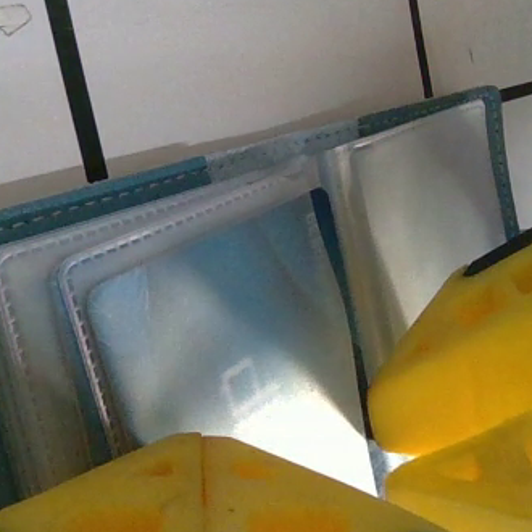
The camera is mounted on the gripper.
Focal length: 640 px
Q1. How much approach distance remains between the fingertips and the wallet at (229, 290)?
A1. 0.020 m.

